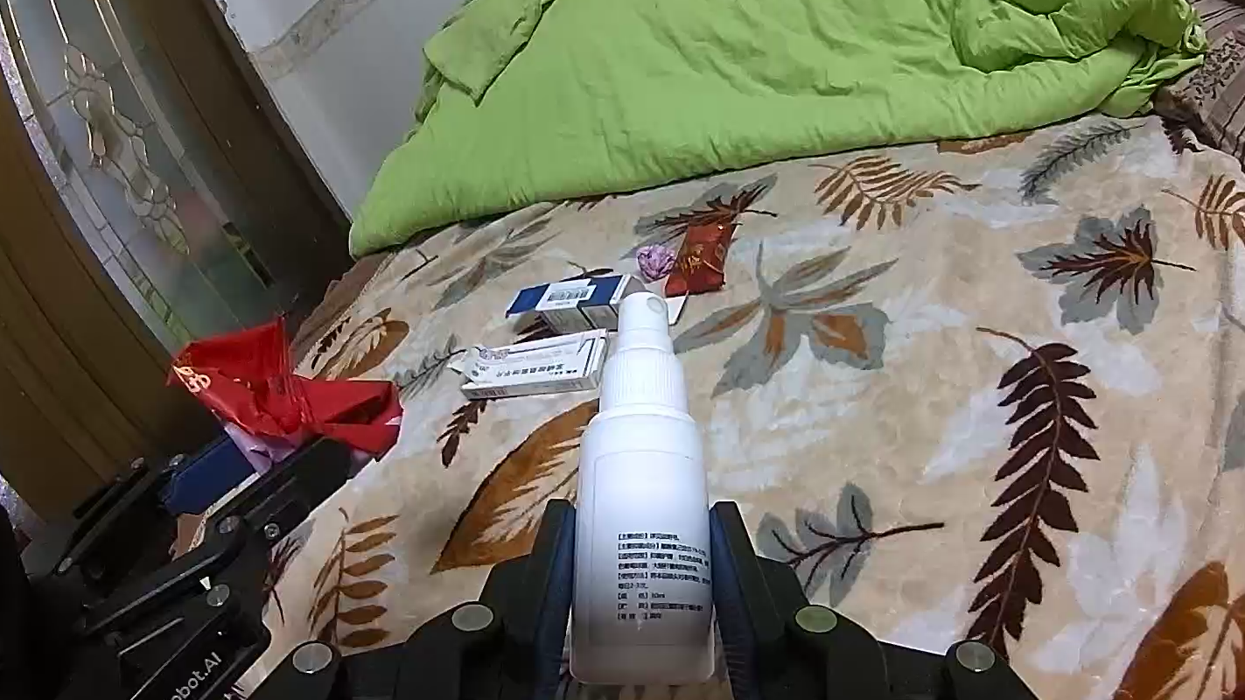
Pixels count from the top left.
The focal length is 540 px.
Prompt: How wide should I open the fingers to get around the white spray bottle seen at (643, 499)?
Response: 28 mm.

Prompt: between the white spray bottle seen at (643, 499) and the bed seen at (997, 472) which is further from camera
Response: The bed.

